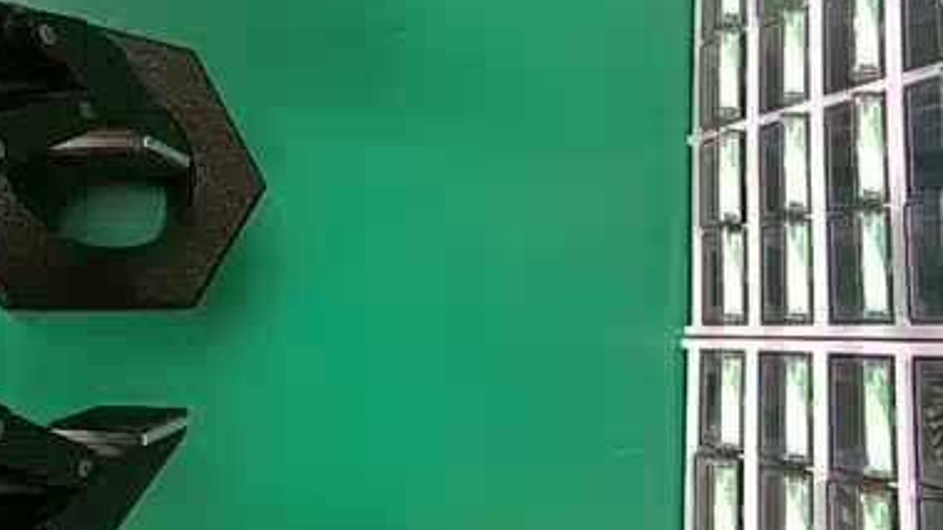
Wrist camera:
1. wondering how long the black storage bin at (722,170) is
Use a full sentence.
End to end, the black storage bin at (722,170) spans about 6.8 cm.
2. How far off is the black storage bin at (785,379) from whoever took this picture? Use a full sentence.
Along the camera's viewing axis, the black storage bin at (785,379) is 36.3 cm out.
